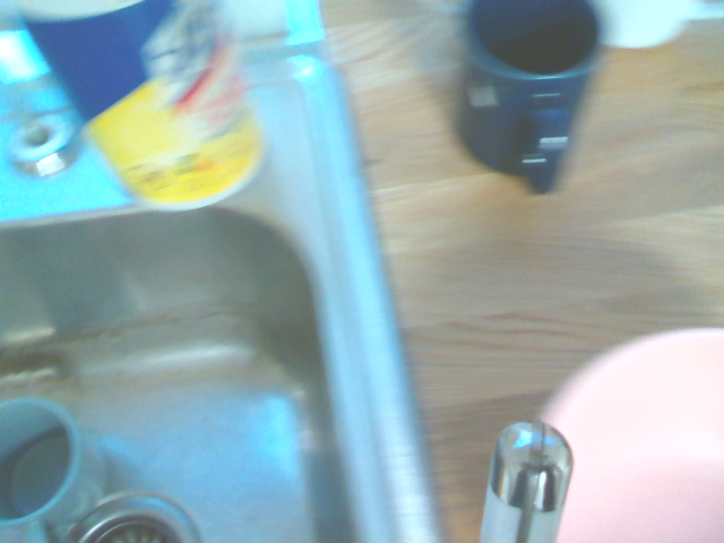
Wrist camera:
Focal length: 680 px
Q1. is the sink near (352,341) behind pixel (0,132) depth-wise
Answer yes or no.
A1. no

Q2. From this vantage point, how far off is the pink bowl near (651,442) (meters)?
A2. Its depth is about 0.346 m.

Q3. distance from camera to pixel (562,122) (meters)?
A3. About 0.378 m.

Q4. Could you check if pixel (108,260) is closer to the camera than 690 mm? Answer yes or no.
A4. yes

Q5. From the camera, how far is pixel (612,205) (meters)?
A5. 0.435 m from the camera.

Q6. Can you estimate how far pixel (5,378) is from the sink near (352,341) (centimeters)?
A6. About 35.9 cm.

